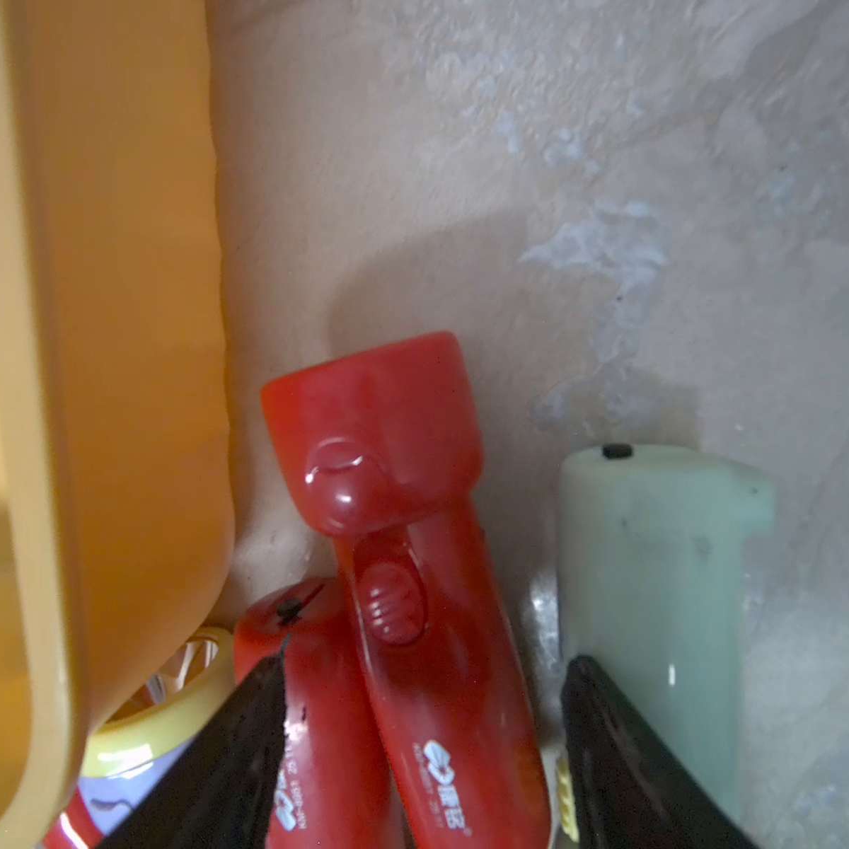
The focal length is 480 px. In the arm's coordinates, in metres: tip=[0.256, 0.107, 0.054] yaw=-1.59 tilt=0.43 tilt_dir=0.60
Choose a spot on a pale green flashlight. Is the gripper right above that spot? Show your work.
Pale green flashlight: pixel (652, 559)
Spot straight below the gripper: (435, 677)
Offset right in the image ~ 0.040 m
Offset up in the image ~ 0.028 m
Image right, in the arm's axes = (cos(yaw), sin(yaw)) = (cos(-1.59), sin(-1.59)) = (-0.019, -1.000)
Image up, in the arm's axes = (-sin(yaw), cos(yaw)) = (1.000, -0.019)
Move = offset right * image right + offset up * image up = 0.040 * (-0.019, -1.000) + 0.028 * (1.000, -0.019) = (0.027, -0.041) m
New position = tip + move = (0.256, 0.107) + (0.027, -0.041) = (0.283, 0.066) m
Distance to move = sqrt(0.027**2 + (-0.041)**2) = 0.049 m
Lined up (within 0.02 m)? 0.049 >= 0.02, so no
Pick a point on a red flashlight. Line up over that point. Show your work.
Red flashlight: pixel (380, 441)
Spot straight below the gripper: (435, 677)
Offset right in the image ~ -0.010 m
Offset up in the image ~ 0.047 m
Image right, in the arm's axes = (cos(yaw), sin(yaw)) = (cos(-1.59), sin(-1.59)) = (-0.019, -1.000)
Image up, in the arm's axes = (-sin(yaw), cos(yaw)) = (1.000, -0.019)
Move = offset right * image right + offset up * image up = -0.010 * (-0.019, -1.000) + 0.047 * (1.000, -0.019) = (0.047, 0.009) m
New position = tip + move = (0.256, 0.107) + (0.047, 0.009) = (0.303, 0.116) m
Distance to move = sqrt(0.047**2 + 0.009**2) = 0.048 m
Lined up before moving (within 0.02 m)? 0.048 >= 0.02, so no
